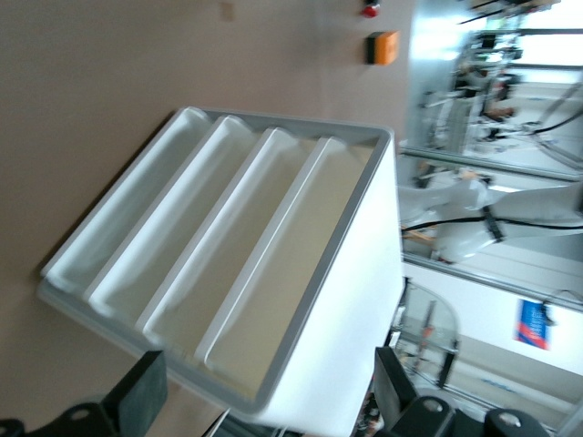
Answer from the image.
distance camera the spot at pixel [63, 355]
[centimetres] Roughly 40.4 cm.
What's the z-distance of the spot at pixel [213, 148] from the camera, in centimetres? Roughly 41.5 cm.
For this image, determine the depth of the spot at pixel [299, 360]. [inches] Roughly 10.3 in.
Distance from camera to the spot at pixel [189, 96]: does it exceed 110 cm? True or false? False.
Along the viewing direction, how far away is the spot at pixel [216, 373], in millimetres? Roughly 266 mm.
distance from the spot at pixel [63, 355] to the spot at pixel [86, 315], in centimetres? Roughly 12.9 cm.
